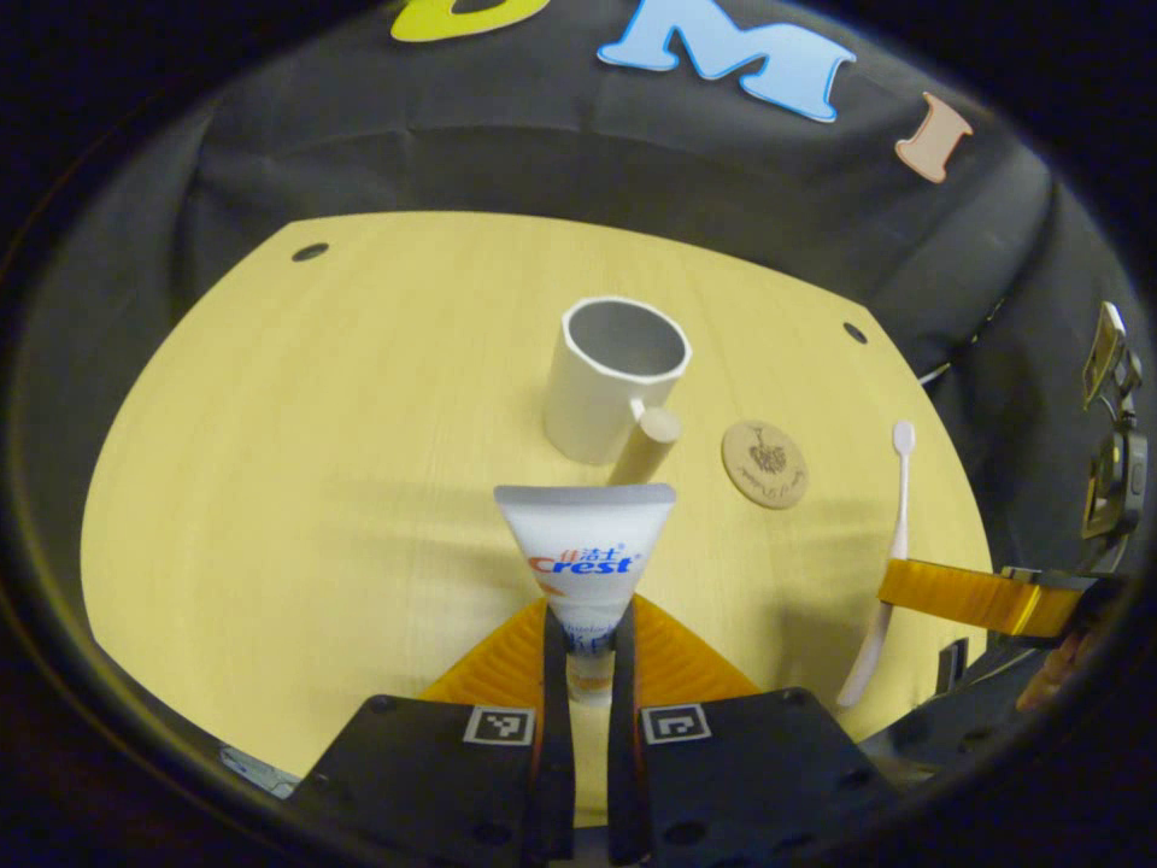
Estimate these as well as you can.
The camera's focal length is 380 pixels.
Q: With y measured upward from the image's bottom edge, which of the cup or the toothpaste comes first when sorting by y descending?
A: the cup
Q: If the cup were perfectly sharp in this shot, would any blur on the toothpaste come from it being behind the focus or in front of the focus?
A: in front of the focus
Q: Is it true that the coaster seen at x=765, y=463 is anywhere but the right half of the image?
A: no
Q: Rotate this image 180 degrees: would the toothpaste then appear higher than the cup?
A: yes
